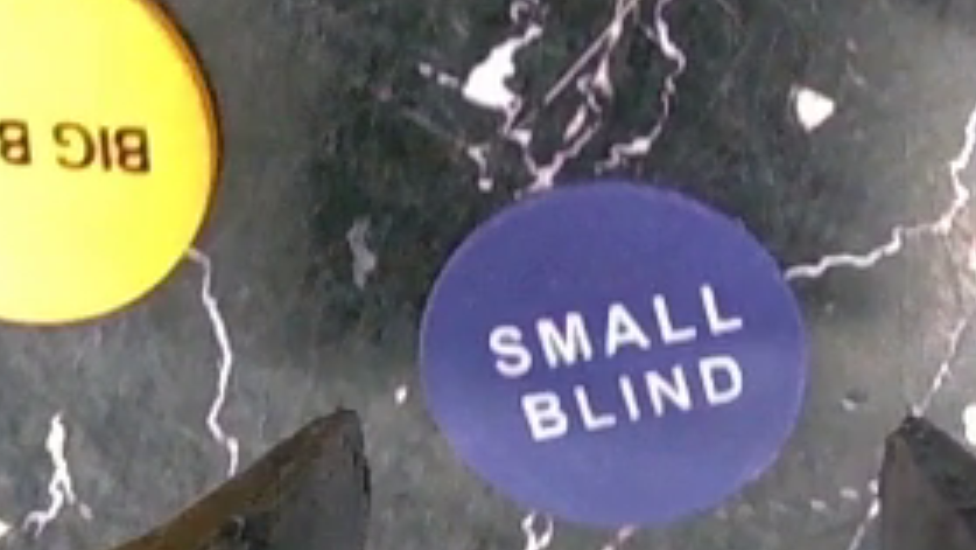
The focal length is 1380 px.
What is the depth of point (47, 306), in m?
0.168
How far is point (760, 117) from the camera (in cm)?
15.9
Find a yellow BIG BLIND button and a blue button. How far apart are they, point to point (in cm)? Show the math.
Yellow BIG BLIND button: at (5, 106), depth: about 15.7 cm
Blue button: at (610, 334), depth: about 16.7 cm
Difference across the image: about 7.5 cm
Depth difference = 16.7 - 15.7 = 1.0 cm
Distance = sqrt(difference across the image^2 + depth difference^2) = sqrt(7.5^2 + 1.0^2) = 7.6 cm
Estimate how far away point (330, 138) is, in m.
0.162
